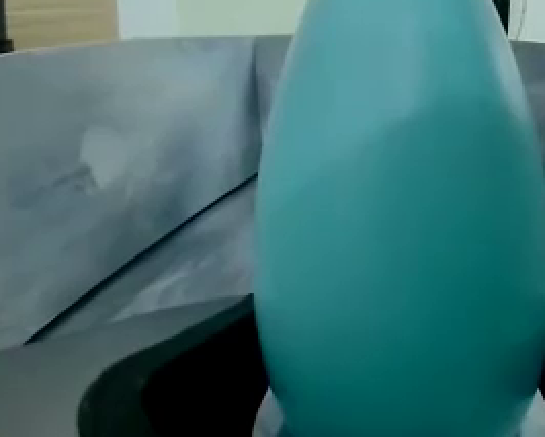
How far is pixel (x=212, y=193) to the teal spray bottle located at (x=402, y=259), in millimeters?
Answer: Around 224 millimeters
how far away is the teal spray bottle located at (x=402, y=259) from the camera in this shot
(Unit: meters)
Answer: Around 0.06 meters
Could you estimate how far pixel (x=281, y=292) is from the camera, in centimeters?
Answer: Around 8 centimeters
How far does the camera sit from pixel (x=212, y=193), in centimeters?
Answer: Around 27 centimeters
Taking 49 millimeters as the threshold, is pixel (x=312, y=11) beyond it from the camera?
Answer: Yes
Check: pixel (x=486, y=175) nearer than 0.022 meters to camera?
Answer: No
